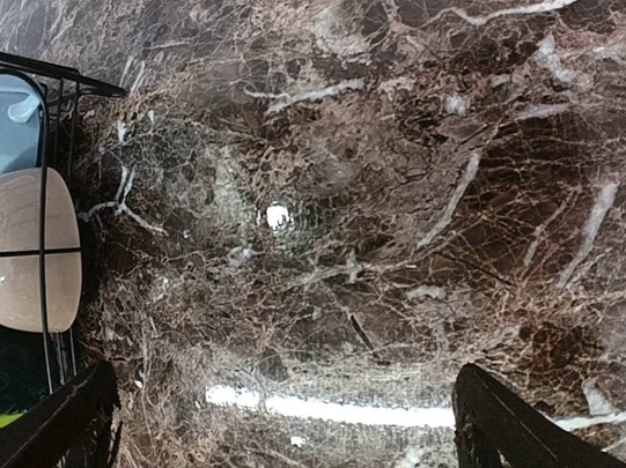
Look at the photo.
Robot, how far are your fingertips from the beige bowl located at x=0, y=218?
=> About 0.191 metres.
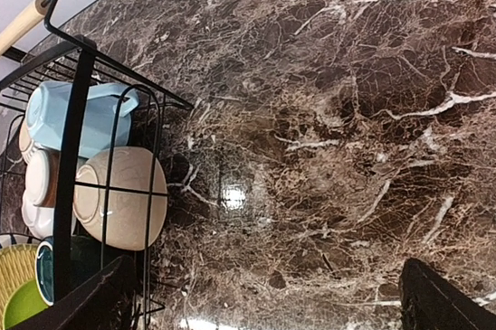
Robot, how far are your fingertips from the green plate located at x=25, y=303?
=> About 0.360 metres.
